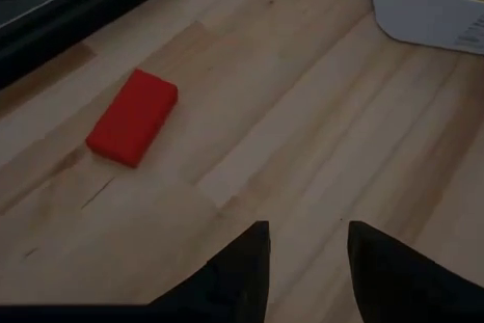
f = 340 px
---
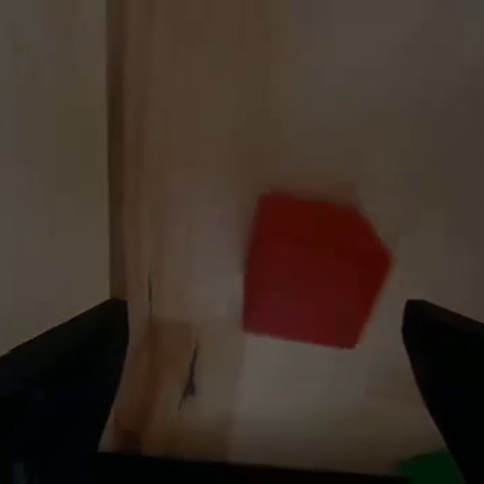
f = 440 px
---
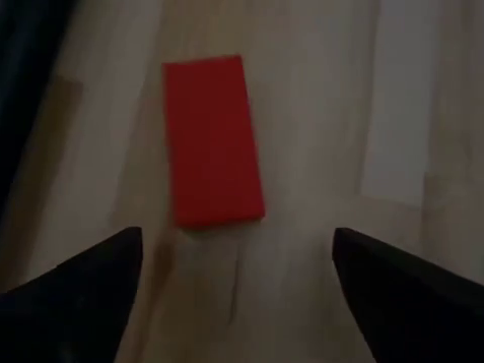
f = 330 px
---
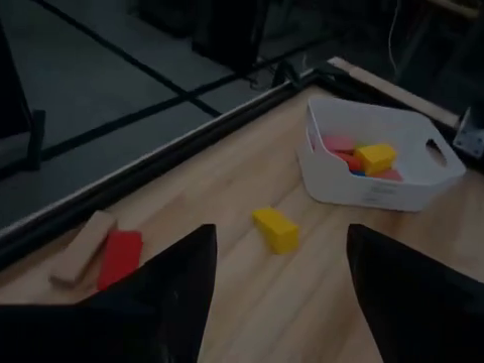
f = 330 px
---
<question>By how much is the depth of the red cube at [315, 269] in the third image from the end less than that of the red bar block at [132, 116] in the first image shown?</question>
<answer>10.0 cm</answer>
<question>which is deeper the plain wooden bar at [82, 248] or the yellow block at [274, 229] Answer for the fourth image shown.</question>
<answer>the yellow block</answer>
